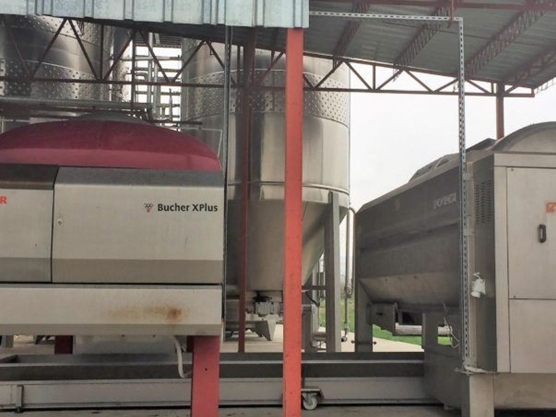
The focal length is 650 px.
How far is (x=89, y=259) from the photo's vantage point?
4.77 meters

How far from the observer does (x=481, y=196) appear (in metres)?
5.52

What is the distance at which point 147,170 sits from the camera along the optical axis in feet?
16.3

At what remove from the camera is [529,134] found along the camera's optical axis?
5.76 meters

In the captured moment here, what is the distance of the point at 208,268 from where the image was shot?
4.88m

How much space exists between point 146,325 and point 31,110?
7.13 meters

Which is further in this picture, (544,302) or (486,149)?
(486,149)

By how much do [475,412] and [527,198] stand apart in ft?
5.99

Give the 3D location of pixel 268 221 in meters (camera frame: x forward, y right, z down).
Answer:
(11.87, -0.17, 0.25)

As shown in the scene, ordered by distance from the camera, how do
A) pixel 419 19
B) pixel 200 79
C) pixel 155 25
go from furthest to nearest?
pixel 200 79 > pixel 155 25 > pixel 419 19

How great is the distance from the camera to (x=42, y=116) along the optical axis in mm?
10553

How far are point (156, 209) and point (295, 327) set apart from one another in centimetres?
143

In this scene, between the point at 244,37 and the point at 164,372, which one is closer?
the point at 164,372

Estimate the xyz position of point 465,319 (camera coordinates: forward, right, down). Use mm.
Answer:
(5431, 1582, 937)

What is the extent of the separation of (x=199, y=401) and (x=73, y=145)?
7.38ft

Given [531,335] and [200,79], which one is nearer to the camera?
[531,335]

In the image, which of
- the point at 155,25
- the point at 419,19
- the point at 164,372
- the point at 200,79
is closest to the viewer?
the point at 419,19

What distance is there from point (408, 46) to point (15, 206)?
9.59 metres

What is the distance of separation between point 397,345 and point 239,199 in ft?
23.7

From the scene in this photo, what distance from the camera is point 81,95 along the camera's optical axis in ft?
39.6

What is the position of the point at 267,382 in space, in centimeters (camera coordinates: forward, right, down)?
(651, -11, 177)

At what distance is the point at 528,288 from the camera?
207 inches

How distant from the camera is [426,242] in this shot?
6.62 metres
